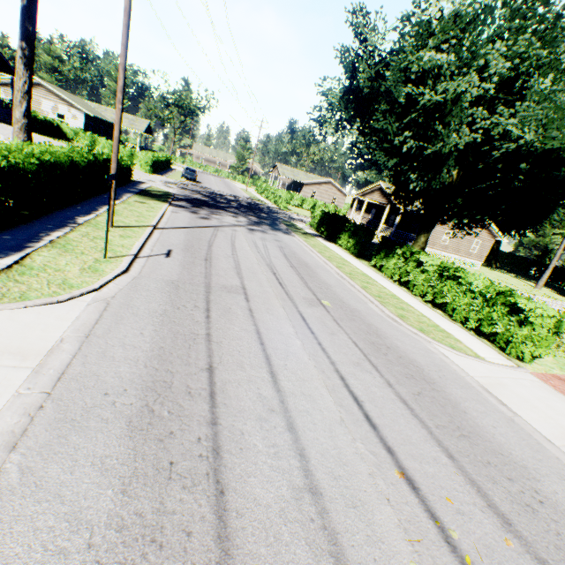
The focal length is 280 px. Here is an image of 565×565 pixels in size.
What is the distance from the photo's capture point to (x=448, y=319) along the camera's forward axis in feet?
39.1

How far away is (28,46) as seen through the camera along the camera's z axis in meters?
11.6

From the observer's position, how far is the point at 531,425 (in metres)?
6.30

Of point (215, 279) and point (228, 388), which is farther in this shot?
point (215, 279)

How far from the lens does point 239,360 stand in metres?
5.52

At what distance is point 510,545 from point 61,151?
16.7 m

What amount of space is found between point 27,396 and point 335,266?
13.2 m

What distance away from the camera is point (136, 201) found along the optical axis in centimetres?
1602

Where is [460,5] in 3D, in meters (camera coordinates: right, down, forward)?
(6.72, -10.45, 10.66)

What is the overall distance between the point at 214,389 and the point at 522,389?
27.5ft

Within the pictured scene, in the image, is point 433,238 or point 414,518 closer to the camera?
point 414,518

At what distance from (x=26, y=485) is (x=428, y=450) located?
5.37 metres

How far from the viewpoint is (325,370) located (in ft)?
19.8

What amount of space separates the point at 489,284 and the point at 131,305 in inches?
481

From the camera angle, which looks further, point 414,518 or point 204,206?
point 204,206

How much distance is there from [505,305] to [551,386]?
112 inches

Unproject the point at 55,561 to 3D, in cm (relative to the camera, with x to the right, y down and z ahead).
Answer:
(-189, 232, 235)

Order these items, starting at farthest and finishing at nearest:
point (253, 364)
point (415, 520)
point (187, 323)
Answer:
1. point (187, 323)
2. point (253, 364)
3. point (415, 520)

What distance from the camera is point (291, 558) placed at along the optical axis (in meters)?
2.83

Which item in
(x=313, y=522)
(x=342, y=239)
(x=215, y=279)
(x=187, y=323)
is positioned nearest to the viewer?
(x=313, y=522)

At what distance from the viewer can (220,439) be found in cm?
382

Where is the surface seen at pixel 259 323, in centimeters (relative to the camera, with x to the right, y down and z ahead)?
(-59, 103, 711)

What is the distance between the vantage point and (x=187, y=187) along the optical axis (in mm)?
30453
